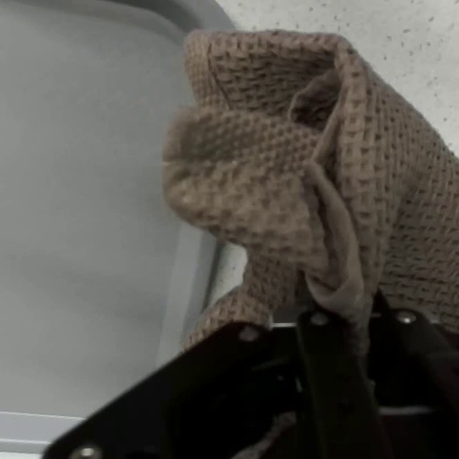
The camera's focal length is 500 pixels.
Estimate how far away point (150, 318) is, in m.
0.32
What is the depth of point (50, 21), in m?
0.24
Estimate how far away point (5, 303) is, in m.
0.30
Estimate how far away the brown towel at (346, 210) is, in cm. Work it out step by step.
True span ≈ 6.8 cm
Edge pixels: (341, 315), (355, 52)
Span in pixels = √((355 - 341)² + (315 - 52)²) = 263 px
Depth = focal length × true span / span in pixels = 500 × 6.8 / 263 = 12.9 cm
